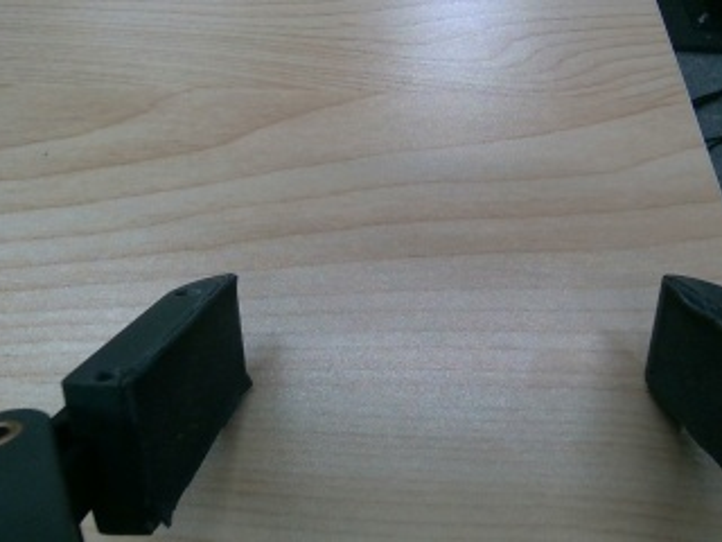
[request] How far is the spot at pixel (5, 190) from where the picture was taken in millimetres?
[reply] It's about 132 mm away.
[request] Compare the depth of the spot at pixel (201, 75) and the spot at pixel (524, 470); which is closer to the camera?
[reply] It's the spot at pixel (524, 470).
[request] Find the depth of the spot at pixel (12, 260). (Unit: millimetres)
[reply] 122 mm.
